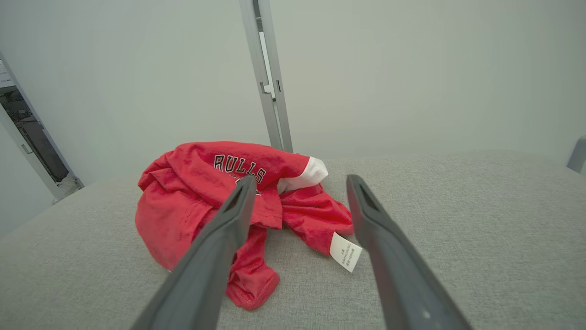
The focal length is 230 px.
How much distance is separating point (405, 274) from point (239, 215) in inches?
2.24

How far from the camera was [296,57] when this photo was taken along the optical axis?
66.8 cm

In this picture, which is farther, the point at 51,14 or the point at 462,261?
the point at 51,14

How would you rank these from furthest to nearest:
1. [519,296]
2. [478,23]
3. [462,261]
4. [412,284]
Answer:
1. [478,23]
2. [462,261]
3. [519,296]
4. [412,284]

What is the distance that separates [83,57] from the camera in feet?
2.489

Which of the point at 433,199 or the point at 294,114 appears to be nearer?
the point at 433,199

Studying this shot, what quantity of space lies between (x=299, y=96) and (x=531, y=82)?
0.648 meters

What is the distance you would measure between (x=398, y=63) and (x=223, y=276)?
718mm

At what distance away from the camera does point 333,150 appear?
0.783 metres

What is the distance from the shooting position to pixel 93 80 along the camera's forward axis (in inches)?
31.23

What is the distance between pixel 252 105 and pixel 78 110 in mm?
711

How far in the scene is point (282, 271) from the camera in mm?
242

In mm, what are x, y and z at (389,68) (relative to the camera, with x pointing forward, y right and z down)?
(640, 276, -271)

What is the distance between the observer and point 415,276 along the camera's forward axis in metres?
0.062

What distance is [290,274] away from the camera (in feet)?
0.782

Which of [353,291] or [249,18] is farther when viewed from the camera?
[249,18]

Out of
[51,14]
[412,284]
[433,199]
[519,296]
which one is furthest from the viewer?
[51,14]

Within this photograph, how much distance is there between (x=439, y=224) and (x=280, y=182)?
196 mm

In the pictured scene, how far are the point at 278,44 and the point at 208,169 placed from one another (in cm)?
56.1

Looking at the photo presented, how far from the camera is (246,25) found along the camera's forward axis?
2.137 ft

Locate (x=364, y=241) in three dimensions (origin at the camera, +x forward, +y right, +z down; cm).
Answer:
(8.5, 2.7, 2.9)

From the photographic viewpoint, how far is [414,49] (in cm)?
61.0

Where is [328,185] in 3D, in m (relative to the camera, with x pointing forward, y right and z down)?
(0.372, 0.059, 0.035)
